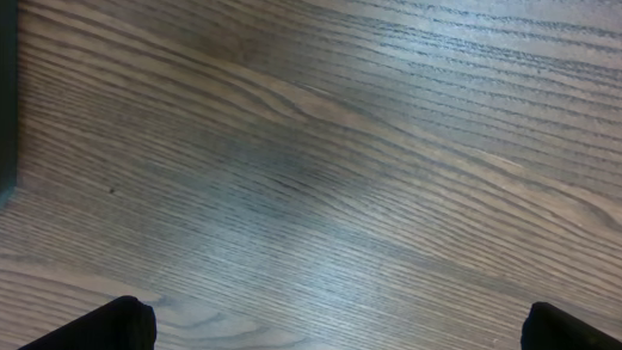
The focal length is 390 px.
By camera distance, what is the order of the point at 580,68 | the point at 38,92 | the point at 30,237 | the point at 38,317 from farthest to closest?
the point at 38,317, the point at 30,237, the point at 38,92, the point at 580,68

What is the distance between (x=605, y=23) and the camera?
187 mm

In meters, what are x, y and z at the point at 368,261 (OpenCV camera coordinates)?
(0.037, 0.055, 0.244)

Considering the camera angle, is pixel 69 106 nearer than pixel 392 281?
Yes

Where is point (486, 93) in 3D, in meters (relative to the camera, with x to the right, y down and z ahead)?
(0.095, -0.044, 0.204)

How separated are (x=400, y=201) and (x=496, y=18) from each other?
0.110 m

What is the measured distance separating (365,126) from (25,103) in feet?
0.617

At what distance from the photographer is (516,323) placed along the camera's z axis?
0.834 feet

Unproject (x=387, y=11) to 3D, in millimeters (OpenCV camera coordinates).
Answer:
(39, -82, 194)

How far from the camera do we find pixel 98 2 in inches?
7.94

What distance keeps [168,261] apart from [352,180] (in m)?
0.130

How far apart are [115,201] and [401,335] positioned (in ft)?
0.676

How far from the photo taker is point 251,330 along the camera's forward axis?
27.0 centimetres

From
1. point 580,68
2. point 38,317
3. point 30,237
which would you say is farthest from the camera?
point 38,317

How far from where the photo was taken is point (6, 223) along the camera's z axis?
25.1 cm

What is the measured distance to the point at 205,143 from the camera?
0.224m

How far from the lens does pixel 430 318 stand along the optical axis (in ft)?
0.844

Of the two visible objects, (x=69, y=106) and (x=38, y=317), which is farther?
(x=38, y=317)

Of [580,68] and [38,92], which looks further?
[38,92]

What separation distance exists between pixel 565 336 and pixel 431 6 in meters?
0.165

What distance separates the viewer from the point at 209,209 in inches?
9.40

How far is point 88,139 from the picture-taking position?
0.228m

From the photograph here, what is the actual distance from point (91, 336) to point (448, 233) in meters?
0.202
